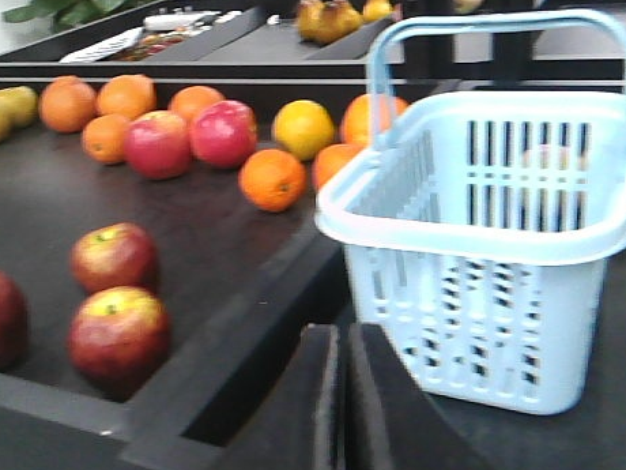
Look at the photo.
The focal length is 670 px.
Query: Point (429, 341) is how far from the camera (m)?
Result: approximately 0.475 m
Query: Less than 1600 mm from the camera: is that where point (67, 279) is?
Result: yes
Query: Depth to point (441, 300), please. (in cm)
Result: approximately 44.0 cm
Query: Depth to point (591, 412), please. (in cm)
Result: approximately 46.3 cm
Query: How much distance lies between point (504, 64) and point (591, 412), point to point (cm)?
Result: approximately 60.8 cm
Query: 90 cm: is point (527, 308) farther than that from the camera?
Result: no
